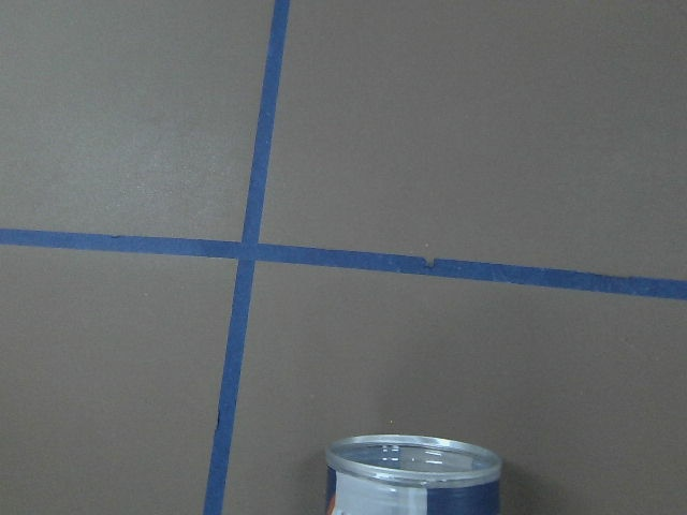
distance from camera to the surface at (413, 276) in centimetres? approx. 27.5 cm
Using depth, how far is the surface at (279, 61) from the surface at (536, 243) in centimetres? approx. 18.9 cm
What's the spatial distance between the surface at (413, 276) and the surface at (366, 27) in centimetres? approx. 15.8 cm
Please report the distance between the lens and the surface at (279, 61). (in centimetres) approx. 31.1 cm
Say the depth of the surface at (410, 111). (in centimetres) approx. 29.3 cm
